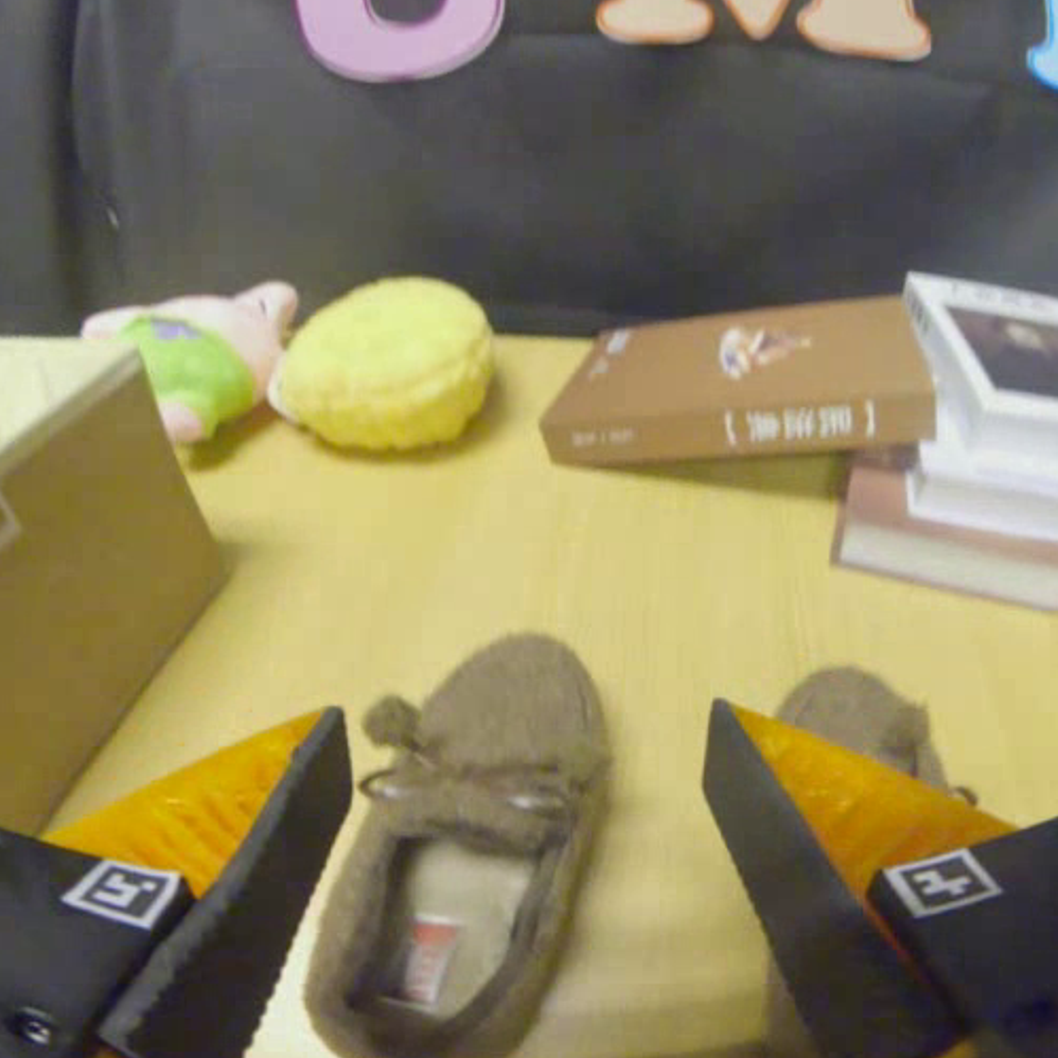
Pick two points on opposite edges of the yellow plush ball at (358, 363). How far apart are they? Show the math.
Actual size ≈ 15.6 cm
Opposite edges: (280, 363), (490, 363)
Apparent size = 490 - 280 = 210 px
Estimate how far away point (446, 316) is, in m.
0.52
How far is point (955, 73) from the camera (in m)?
0.52
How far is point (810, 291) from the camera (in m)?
0.71
